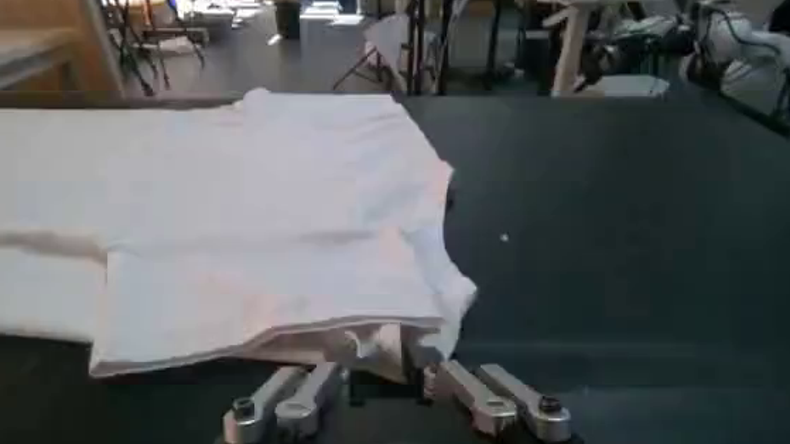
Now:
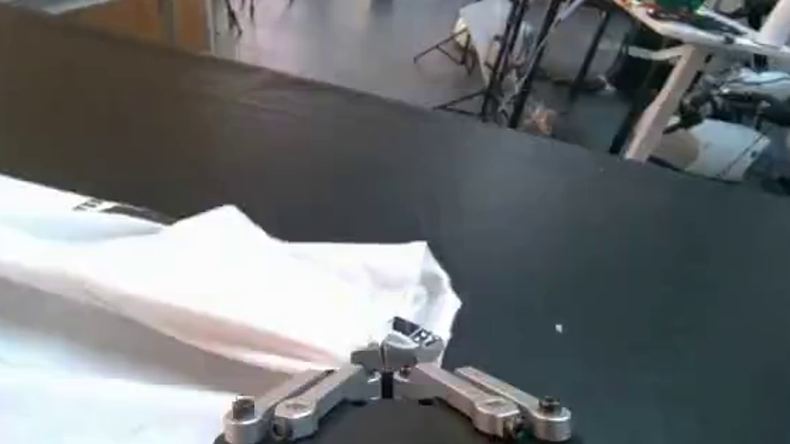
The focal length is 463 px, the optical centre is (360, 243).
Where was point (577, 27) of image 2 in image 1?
[475, 28]
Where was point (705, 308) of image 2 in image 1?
[637, 191]
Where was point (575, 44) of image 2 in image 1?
[478, 42]
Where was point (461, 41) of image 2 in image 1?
[372, 61]
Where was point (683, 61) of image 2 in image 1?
[571, 23]
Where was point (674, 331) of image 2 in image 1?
[614, 214]
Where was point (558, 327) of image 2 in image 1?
[506, 235]
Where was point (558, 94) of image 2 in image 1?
[474, 88]
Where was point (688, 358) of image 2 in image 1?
[632, 231]
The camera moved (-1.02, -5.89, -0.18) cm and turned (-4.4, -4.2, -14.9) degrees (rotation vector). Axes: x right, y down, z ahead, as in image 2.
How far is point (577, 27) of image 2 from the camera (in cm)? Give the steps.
Same point in image 1: (475, 28)
Lens distortion: small
Corrected for the turn = (475, 28) rotated by (4.4, 4.2, 14.9) degrees = (577, 22)
Parallax in y = 22 - 27 = -5 px, too small to triangulate
Depth ~ 433.4 cm
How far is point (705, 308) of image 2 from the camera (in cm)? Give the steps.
Same point in image 1: (637, 191)
Lens distortion: small
Corrected for the turn = (637, 191) rotated by (4.4, 4.2, 14.9) degrees = (696, 234)
Parallax in y = 234 - 308 = -74 px
Pixels from centre = 234 - 243 = -9 px
Depth = (focal length * move down - pixels from centre * move ahead) / parallax = (463 * (-5.89) - (-9) * (-0.18)) / (-74) = (-2727.07 - 1.62) / (-74) = -2728.69 / (-74) = 36.9 cm
